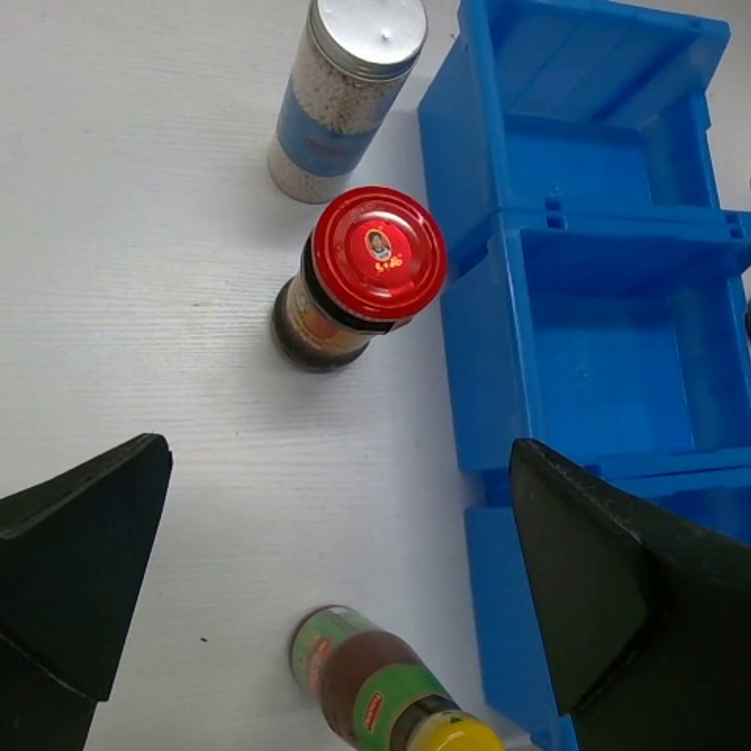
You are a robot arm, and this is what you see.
Is the brown bottle located at (385, 703) right of the gripper or left of it?
Answer:
Right.
